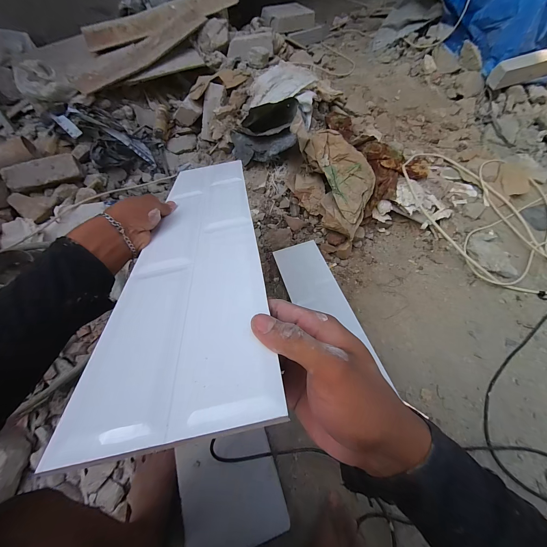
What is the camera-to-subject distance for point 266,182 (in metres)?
0.904

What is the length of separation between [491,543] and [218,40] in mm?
1465

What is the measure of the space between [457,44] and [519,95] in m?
0.345

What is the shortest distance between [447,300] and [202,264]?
0.754 meters

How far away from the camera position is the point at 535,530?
0.627 ft

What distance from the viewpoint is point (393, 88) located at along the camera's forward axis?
1.119m

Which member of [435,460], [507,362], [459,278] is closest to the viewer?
[435,460]

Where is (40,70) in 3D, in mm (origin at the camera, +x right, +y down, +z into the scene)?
(-763, -665, 834)

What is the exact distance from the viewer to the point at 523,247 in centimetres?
82.0

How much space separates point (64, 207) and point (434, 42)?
5.363ft

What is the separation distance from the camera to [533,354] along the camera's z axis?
644 mm

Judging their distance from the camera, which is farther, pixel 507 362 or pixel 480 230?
pixel 480 230

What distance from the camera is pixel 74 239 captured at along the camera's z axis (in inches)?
11.27

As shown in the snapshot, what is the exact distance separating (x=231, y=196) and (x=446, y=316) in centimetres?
68.3

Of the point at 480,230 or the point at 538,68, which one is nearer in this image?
the point at 480,230

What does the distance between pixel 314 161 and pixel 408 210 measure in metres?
0.341

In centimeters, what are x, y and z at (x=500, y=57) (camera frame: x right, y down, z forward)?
(88.2, -84.0, 98.9)

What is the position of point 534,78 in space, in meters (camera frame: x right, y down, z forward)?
(1.031, -0.771, 1.006)

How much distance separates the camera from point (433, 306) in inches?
29.35

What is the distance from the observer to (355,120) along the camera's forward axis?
107.4 cm

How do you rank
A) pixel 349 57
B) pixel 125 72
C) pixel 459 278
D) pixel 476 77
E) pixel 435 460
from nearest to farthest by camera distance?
1. pixel 435 460
2. pixel 459 278
3. pixel 125 72
4. pixel 476 77
5. pixel 349 57

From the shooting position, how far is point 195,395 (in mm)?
171

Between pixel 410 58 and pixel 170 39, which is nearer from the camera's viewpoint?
pixel 170 39
